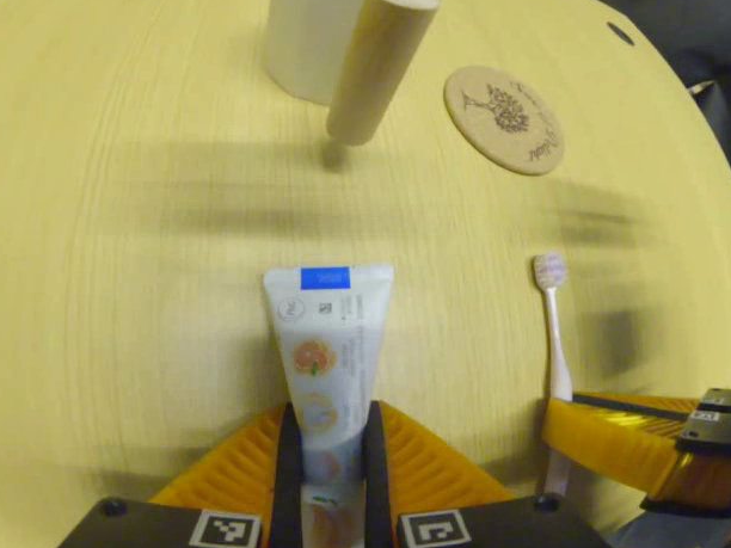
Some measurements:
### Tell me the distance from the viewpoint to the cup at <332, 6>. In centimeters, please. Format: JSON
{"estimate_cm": 11.7}

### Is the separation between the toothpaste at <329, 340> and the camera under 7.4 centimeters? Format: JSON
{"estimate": false}

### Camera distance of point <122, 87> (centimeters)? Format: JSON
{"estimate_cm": 16.0}

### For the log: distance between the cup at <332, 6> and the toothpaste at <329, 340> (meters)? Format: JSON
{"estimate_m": 0.147}

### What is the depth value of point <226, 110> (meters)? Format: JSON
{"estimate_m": 0.174}

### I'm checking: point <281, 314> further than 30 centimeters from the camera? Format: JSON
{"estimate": false}

